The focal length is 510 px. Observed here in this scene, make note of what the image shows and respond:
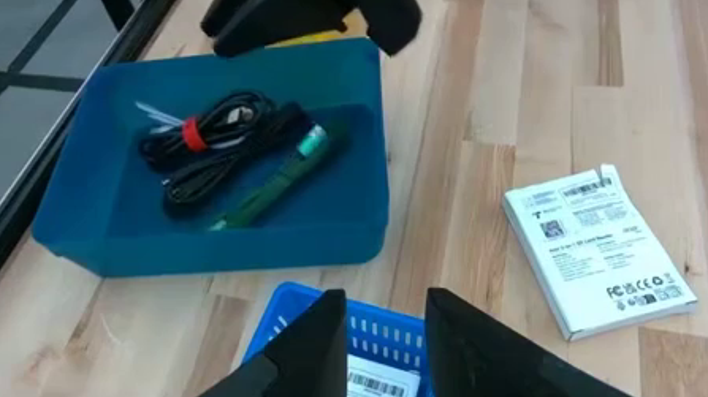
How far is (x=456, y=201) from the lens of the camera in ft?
1.354

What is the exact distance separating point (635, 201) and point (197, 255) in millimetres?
333

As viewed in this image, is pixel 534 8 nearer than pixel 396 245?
No

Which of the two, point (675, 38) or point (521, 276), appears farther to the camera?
point (675, 38)

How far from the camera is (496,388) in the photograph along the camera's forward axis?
7.0 centimetres

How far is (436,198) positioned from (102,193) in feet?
0.928

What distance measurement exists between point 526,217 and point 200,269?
248 millimetres

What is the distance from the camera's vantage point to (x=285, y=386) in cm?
6.4

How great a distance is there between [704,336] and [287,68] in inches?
14.66

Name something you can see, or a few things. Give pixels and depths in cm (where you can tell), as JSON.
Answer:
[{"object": "red tie", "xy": [190, 132]}, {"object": "green pen", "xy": [279, 185], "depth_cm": 42.8}]

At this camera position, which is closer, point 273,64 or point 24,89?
point 273,64

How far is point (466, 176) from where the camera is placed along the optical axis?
1.397ft

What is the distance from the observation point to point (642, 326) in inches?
13.28

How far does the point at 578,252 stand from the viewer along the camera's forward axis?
1.171 feet

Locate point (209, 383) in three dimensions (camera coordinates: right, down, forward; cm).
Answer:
(-9.9, 12.8, 34.5)

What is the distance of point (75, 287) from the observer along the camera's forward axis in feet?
1.322

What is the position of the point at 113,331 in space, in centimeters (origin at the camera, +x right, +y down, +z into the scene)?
(-18.1, 10.0, 37.7)

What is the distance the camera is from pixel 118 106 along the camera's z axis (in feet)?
1.536
